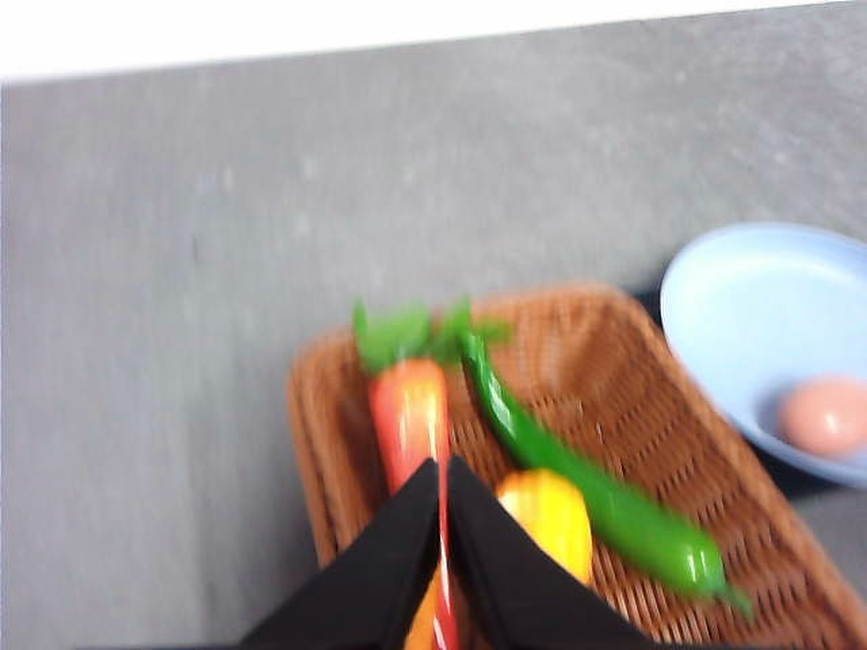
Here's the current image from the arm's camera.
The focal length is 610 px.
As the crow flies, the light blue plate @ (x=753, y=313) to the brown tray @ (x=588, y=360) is 15 centimetres.
